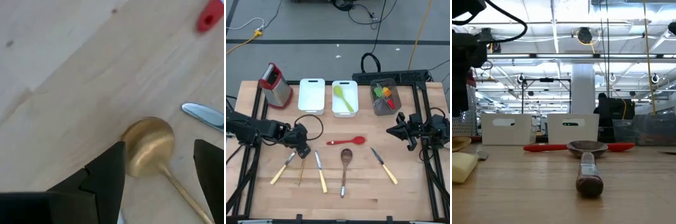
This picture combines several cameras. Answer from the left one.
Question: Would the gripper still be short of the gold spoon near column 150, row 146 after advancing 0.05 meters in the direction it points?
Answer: no

